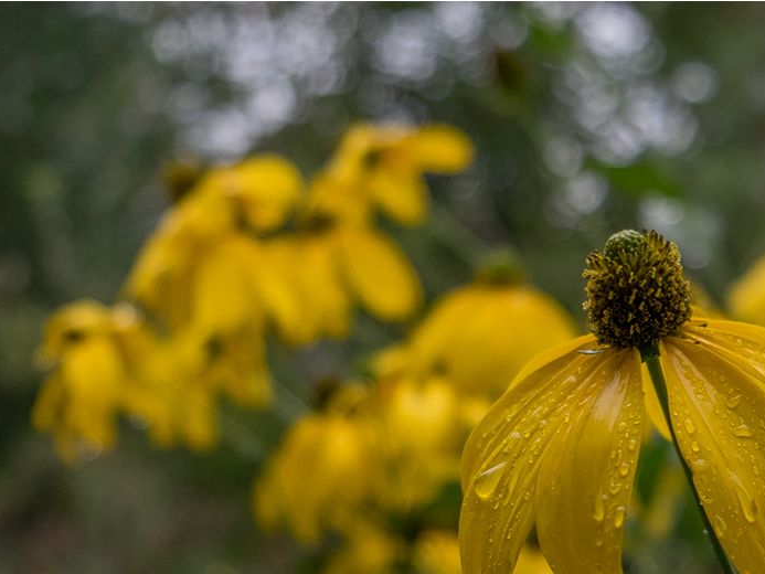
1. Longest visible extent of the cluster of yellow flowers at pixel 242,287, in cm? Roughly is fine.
16
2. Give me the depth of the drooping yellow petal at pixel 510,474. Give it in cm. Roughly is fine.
25
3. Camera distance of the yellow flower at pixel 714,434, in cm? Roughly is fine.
25
